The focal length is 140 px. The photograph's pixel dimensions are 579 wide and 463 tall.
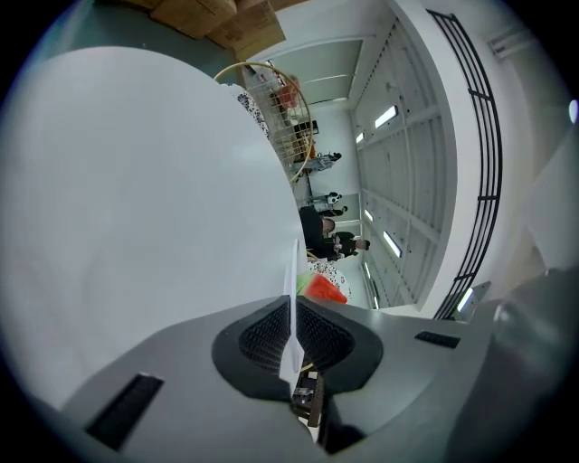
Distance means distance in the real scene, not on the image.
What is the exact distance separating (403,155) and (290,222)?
3.578m

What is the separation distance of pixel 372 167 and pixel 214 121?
18.139 feet

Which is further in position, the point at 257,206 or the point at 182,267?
the point at 257,206

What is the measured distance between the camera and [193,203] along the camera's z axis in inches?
3.79

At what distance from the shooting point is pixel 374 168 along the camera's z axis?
4.046 metres

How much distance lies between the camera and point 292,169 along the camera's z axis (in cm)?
392.3

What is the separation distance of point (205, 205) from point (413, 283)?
4.013m

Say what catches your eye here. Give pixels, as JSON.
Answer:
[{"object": "tabletop", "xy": [136, 181]}, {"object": "watermelon", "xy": [324, 290]}]

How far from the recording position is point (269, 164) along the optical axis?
9.15 inches

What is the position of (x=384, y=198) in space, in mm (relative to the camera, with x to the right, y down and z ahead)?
(2986, -1003, 3782)

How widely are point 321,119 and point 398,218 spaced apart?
182.82 inches

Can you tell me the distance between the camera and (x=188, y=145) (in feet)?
0.294

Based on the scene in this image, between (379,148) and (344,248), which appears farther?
(379,148)

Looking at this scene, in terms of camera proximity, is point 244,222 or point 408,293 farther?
point 408,293

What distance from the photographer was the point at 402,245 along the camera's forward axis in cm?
296.4

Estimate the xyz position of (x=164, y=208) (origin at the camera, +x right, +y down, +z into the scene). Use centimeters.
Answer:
(-8.8, -1.5, 7.4)

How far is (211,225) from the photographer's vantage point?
0.369ft

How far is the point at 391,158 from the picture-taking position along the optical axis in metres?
2.854
